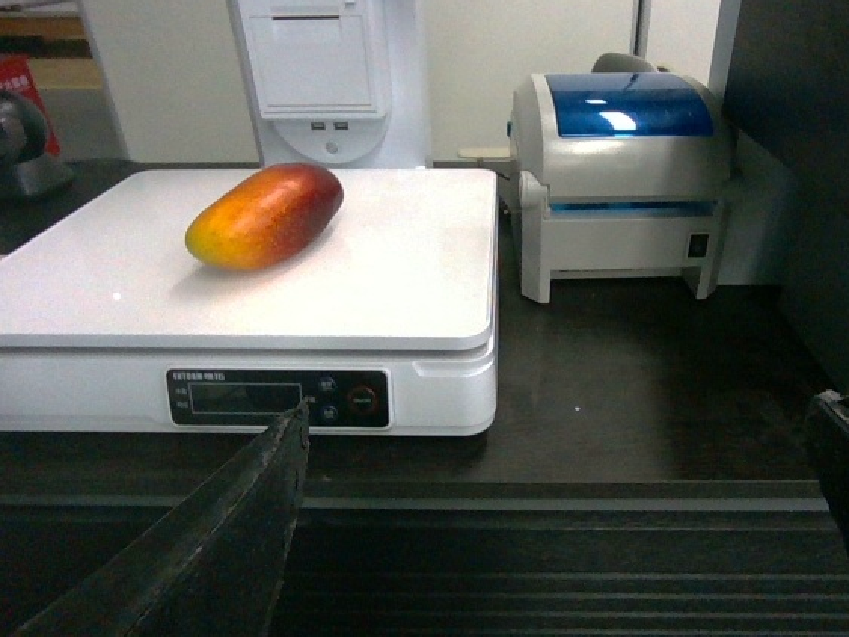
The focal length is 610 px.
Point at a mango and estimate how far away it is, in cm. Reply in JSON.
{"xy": [267, 215], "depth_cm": 39.3}
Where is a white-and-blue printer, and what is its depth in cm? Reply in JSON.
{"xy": [626, 177], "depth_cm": 48.3}
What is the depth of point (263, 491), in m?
0.083
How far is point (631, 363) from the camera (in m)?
0.468
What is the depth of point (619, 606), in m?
0.416
